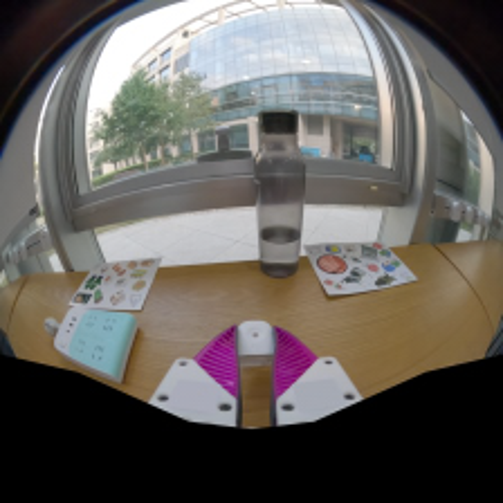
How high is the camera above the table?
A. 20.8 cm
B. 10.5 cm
A
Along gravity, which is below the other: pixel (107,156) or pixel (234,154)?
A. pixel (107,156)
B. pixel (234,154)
B
